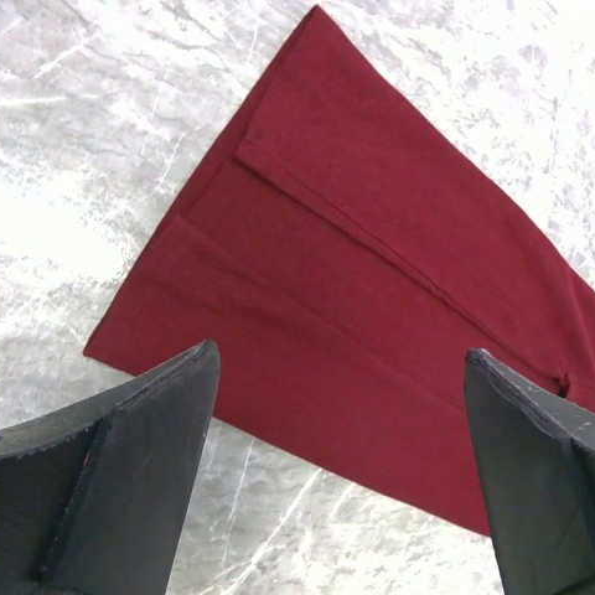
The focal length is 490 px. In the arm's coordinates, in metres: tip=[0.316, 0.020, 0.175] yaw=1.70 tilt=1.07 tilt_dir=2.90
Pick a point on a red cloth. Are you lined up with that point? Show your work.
Red cloth: pixel (345, 254)
Where the gripper would land if lowered straight down: (197, 345)
Offset right in the image ≈ 0.098 m
Offset up in the image ≈ 0.064 m
Image right, in the arm's axes = (cos(yaw), sin(yaw)) = (cos(1.70), sin(1.70)) = (-0.129, 0.992)
Image up, in the arm's axes = (-sin(yaw), cos(yaw)) = (-0.992, -0.129)
Move = offset right × image right + offset up × image up = 0.098 × (-0.129, 0.992) + 0.064 × (-0.992, -0.129) = (-0.076, 0.089) m
New position = tip + move = (0.316, 0.020) + (-0.076, 0.089) = (0.240, 0.109) m
Distance to move = √((-0.076)² + 0.089²) = 0.117 m
Lined up (within 0.02 m)? 0.117 ≥ 0.02, so no
